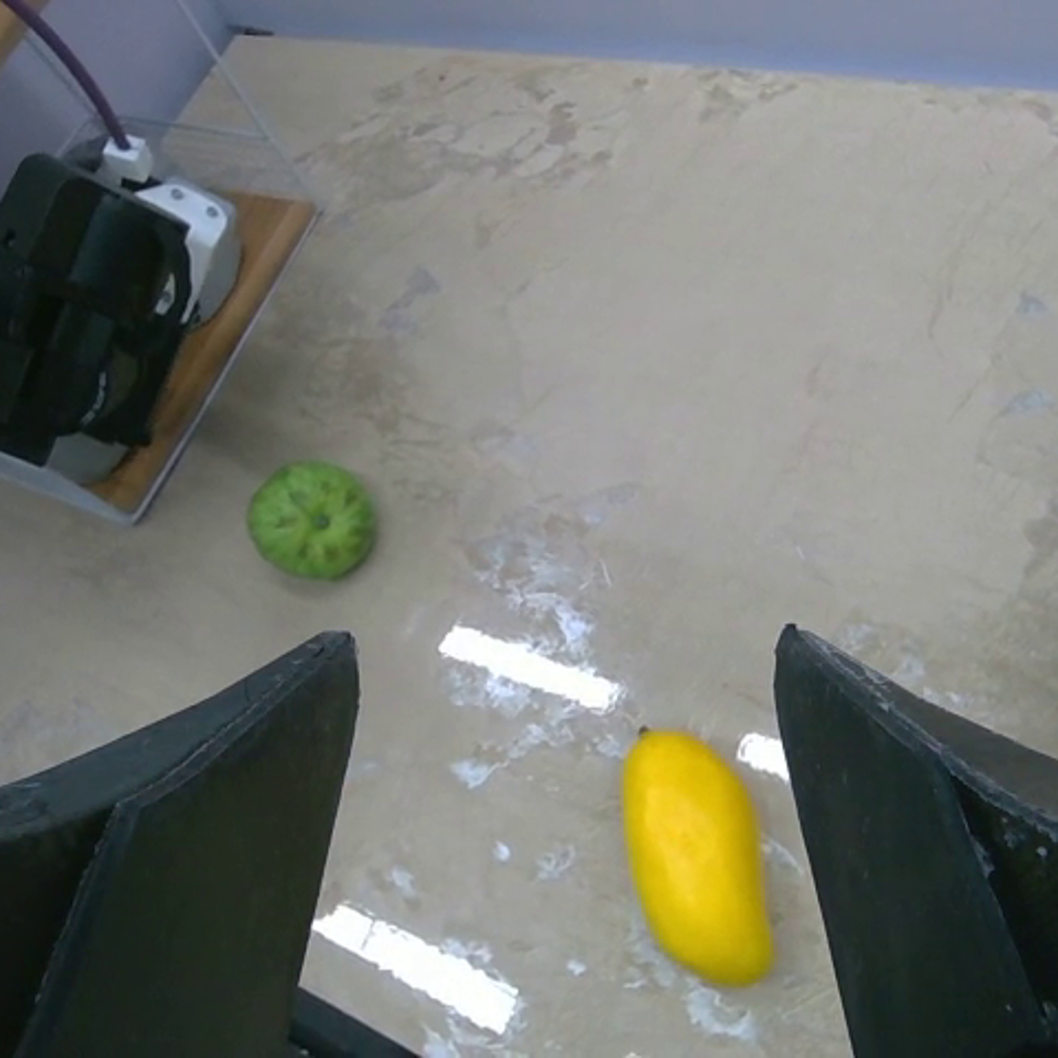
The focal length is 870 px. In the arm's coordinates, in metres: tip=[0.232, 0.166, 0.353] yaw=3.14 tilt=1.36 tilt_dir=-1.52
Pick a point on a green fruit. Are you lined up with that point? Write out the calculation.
Green fruit: at (311, 516)
Going straight down, the gripper lands at: (725, 856)
Error right in the image ≈ -0.227 m
Error up in the image ≈ 0.198 m
Image right, in the arm's axes = (cos(yaw), sin(yaw)) = (cos(3.14), sin(3.14)) = (-1.000, 0.002)
Image up, in the arm's axes = (-sin(yaw), cos(yaw)) = (-0.002, -1.000)
Move = error right * image right + error up * image up = -0.227 * (-1.000, 0.002) + 0.198 * (-0.002, -1.000) = (0.227, -0.198) m
New position = tip + move = (0.232, 0.166) + (0.227, -0.198) = (0.459, -0.032) m
Length of the move = sqrt(0.227^2 + (-0.198)^2) = 0.301 m
Lined up (within 0.02 m)? 0.301 >= 0.02, so no
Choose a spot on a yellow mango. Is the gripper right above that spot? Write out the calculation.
Yellow mango: at (688, 810)
Going straight down, the gripper lands at: (725, 856)
Error right in the image ≈ -0.015 m
Error up in the image ≈ 0.021 m
Image right, in the arm's axes = (cos(yaw), sin(yaw)) = (cos(3.14), sin(3.14)) = (-1.000, 0.002)
Image up, in the arm's axes = (-sin(yaw), cos(yaw)) = (-0.002, -1.000)
Move = error right * image right + error up * image up = -0.015 * (-1.000, 0.002) + 0.021 * (-0.002, -1.000) = (0.015, -0.021) m
New position = tip + move = (0.232, 0.166) + (0.015, -0.021) = (0.247, 0.145) m
Length of the move = sqrt(0.015^2 + (-0.021)^2) = 0.026 m
Lined up (within 0.02 m)? 0.026 >= 0.02, so no
